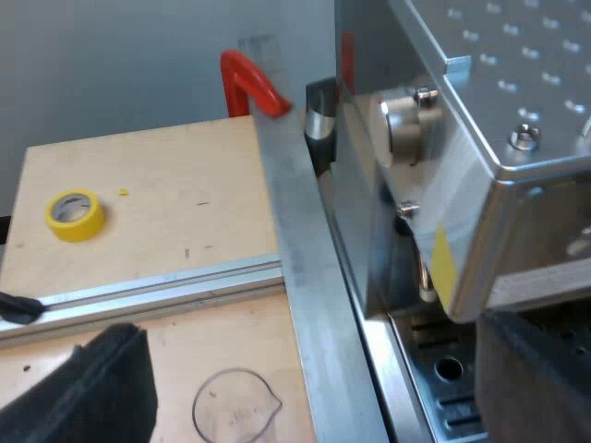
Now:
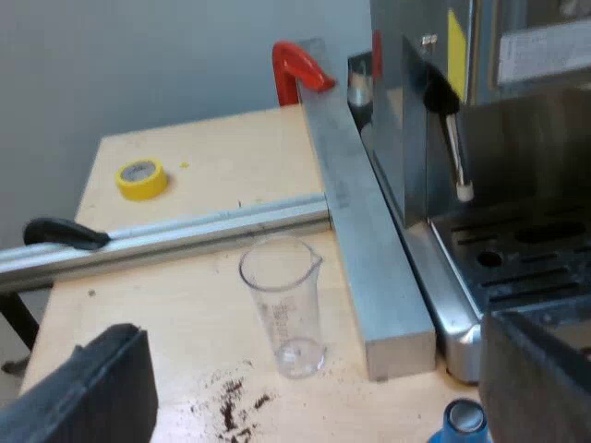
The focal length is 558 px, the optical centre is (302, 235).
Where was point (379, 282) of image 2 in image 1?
[339, 392]
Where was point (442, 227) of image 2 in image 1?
[403, 323]
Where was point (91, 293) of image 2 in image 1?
[27, 368]
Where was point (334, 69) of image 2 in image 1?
[290, 83]
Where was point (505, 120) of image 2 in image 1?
hidden
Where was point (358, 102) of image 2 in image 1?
[316, 136]
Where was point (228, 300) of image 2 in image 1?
[177, 382]
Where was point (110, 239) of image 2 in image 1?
[44, 308]
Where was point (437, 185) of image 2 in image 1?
[400, 286]
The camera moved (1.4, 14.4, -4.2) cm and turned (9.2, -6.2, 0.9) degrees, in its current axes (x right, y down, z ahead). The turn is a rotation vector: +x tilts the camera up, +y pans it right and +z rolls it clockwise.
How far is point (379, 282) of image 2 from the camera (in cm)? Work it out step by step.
In image 1: (339, 392)
Lens distortion: small
With the camera's turn undone = (339, 392) rotated by (-9.2, 6.2, -0.9) degrees = (408, 496)
Disparity in y = 496 - 282 = 214 px
Pixels from centre = 496 - 235 = 261 px
Depth = (focal length × move down - pixels from centre × move ahead) / disparity = (558 × 14.4 - 261 × (-4.2)) / 214 = (8035.2 - (-1096.2)) / 214 = 9131.4 / 214 = 42.7 cm
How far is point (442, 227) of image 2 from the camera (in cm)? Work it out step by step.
In image 1: (403, 323)
Lens distortion: small
With the camera's turn undone = (403, 323) rotated by (-9.2, 6.2, -0.9) degrees = (475, 420)
Disparity in y = 420 - 227 = 193 px
Pixels from centre = 420 - 235 = 185 px
Depth = (focal length × move down - pixels from centre × move ahead) / disparity = (558 × 14.4 - 185 × (-4.2)) / 193 = (8035.2 - (-777)) / 193 = 8812.2 / 193 = 45.7 cm
